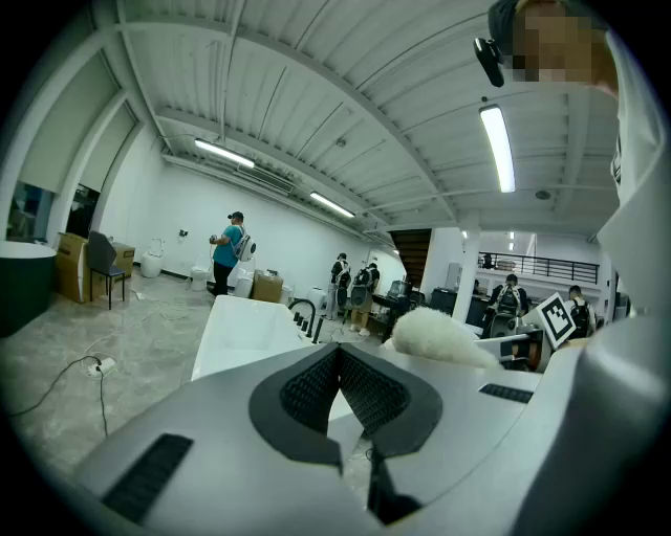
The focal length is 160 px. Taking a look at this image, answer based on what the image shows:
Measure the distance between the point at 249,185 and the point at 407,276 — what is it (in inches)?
208.50

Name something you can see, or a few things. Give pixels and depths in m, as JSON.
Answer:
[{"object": "duster", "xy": [435, 337], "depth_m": 0.160}, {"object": "tub", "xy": [244, 327], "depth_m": 1.408}]

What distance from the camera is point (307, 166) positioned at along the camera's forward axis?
8.525 feet

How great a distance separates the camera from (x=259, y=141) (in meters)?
2.058

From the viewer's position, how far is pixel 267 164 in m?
2.833

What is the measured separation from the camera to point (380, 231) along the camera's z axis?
4.738 meters

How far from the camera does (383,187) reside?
276.4 centimetres

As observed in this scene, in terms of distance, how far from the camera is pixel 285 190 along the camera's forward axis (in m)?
3.300

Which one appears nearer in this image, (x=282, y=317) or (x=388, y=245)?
(x=282, y=317)

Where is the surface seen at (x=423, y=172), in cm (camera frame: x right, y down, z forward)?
(117.2, -126.9, 178.8)

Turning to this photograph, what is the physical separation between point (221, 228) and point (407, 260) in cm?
523.4

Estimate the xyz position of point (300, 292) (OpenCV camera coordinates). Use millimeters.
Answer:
(-989, 738, 4380)

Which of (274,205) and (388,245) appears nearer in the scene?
(274,205)

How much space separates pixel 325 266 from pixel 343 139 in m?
3.455

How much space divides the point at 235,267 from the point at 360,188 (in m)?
3.259

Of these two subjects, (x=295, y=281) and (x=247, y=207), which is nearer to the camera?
(x=247, y=207)

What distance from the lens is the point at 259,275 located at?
3155 millimetres

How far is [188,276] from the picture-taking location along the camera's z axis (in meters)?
2.813
